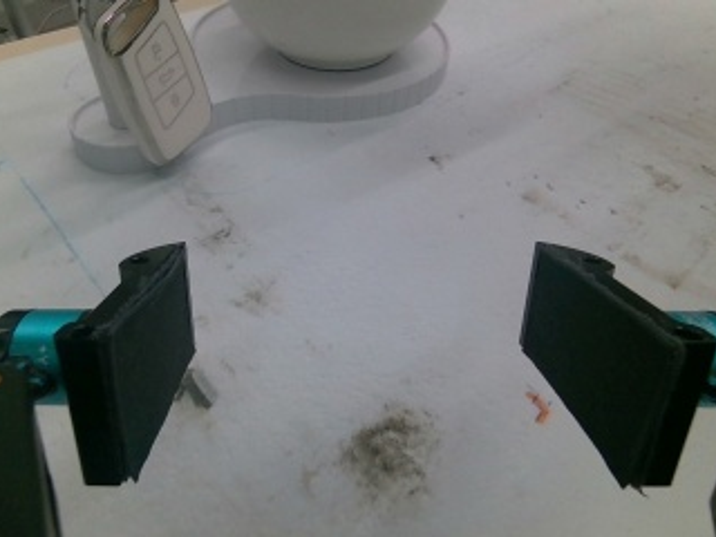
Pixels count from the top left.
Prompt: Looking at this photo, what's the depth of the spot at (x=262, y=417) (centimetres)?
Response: 15.5 centimetres

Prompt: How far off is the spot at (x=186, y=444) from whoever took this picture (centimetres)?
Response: 14.6 centimetres

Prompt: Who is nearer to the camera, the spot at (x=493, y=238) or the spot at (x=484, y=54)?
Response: the spot at (x=493, y=238)

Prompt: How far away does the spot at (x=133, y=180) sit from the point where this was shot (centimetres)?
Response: 22.7 centimetres

